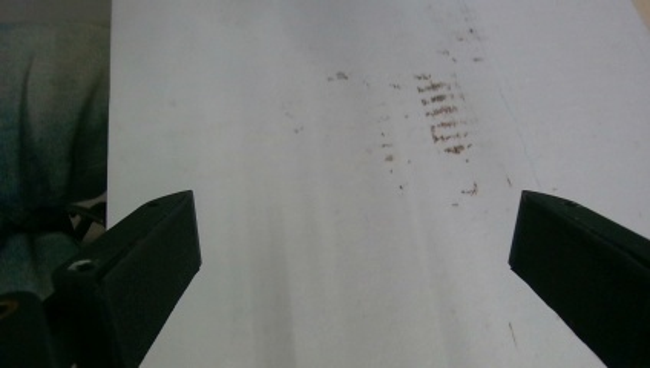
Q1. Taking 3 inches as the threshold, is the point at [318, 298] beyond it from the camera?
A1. yes

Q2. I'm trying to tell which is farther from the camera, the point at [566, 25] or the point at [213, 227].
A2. the point at [566, 25]

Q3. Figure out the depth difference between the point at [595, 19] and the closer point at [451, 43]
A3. ~1.8 inches

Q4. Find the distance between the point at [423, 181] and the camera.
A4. ~9.4 inches

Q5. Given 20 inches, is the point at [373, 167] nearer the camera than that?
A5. yes

